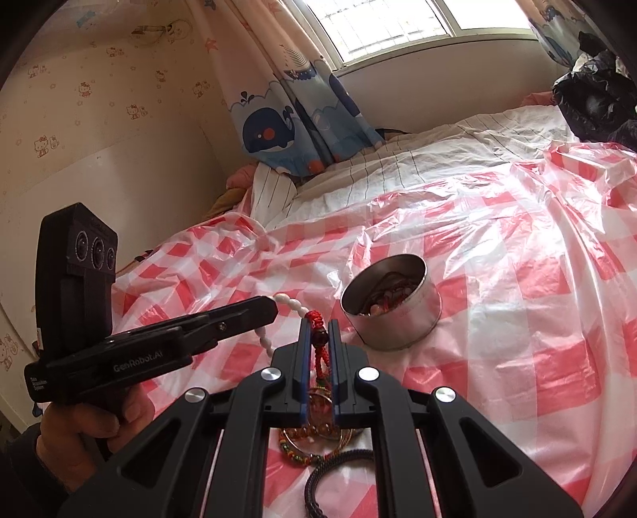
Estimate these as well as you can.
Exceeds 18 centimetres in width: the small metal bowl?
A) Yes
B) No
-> B
